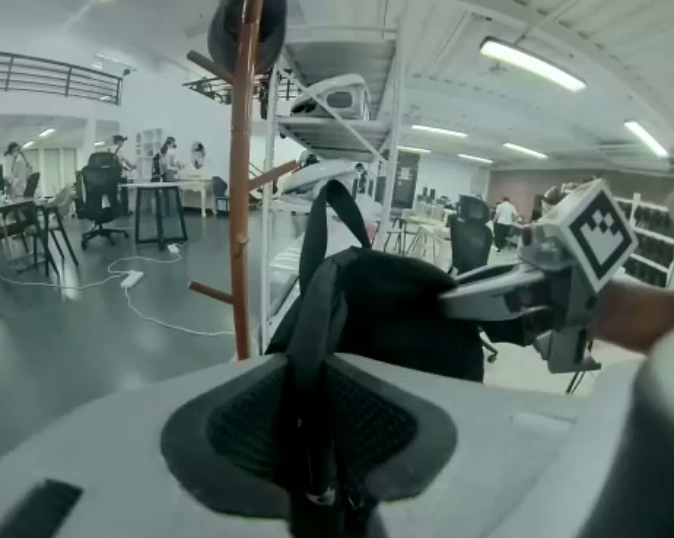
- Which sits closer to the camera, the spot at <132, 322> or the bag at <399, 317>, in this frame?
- The bag at <399, 317>, it seems.
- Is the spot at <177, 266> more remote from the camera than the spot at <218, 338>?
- yes
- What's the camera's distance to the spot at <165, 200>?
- Around 2.30 m.
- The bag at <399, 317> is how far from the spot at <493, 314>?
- It comes to 0.08 m.
